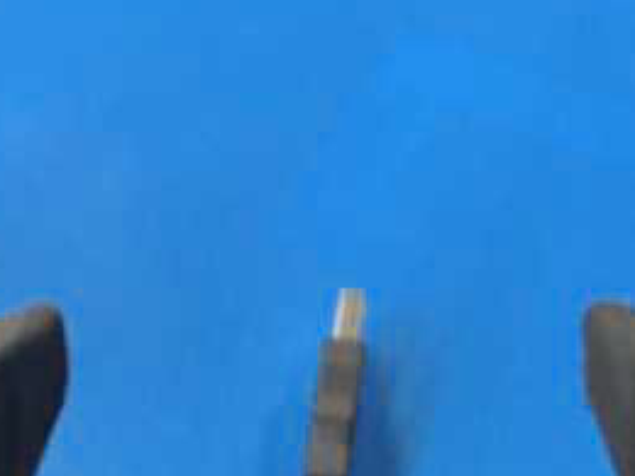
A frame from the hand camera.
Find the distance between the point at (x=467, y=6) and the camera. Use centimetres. 34.8cm.
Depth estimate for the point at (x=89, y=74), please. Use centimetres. The camera is 32.7cm from the point at (x=89, y=74).
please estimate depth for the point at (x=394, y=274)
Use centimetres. 29.6cm or so.
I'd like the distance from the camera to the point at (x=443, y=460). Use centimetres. The camera is 27.0cm from the point at (x=443, y=460).
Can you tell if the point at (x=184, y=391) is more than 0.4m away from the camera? No
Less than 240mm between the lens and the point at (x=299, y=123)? No
